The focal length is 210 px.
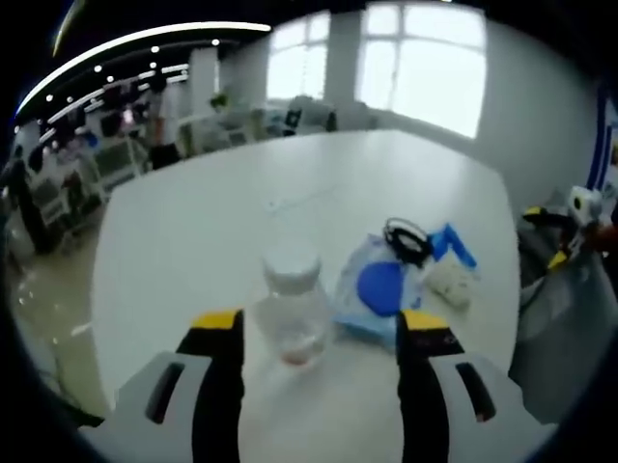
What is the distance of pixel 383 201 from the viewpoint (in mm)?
542

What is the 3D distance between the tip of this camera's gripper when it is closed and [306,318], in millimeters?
9

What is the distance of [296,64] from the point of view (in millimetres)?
3041

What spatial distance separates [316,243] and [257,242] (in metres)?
0.111

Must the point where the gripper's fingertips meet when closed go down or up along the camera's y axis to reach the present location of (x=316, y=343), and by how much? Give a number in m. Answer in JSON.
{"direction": "down", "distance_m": 0.039}

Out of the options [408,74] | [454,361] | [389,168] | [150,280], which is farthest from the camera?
[408,74]

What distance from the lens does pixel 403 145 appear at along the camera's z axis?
125.4cm

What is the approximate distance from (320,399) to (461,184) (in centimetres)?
96.8

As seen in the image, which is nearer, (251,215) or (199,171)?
(251,215)

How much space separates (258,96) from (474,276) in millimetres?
5272

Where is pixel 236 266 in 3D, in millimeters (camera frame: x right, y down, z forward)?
(-134, 67, 318)

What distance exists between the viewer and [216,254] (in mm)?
337

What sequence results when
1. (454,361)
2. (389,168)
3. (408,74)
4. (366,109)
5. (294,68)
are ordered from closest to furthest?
1. (454,361)
2. (389,168)
3. (366,109)
4. (408,74)
5. (294,68)

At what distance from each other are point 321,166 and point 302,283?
2.201ft

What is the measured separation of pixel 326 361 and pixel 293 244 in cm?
18.2

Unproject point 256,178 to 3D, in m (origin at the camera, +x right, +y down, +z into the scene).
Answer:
(-0.185, -0.147, 0.600)

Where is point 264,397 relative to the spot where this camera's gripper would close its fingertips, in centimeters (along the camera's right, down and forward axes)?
(-5.5, 13.9, 3.7)

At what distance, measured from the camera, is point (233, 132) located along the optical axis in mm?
2409

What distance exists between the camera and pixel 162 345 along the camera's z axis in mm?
182

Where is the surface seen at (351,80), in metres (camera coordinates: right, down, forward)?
(0.516, -2.186, 2.469)

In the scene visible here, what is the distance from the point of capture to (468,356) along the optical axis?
1.82 inches

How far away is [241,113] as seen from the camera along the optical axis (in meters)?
2.394

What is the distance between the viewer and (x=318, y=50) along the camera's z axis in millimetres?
2626

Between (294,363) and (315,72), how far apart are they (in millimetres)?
3972

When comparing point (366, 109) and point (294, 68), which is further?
point (294, 68)

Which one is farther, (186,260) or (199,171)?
(199,171)

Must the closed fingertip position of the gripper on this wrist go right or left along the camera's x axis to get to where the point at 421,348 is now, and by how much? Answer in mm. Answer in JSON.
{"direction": "right", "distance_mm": 41}
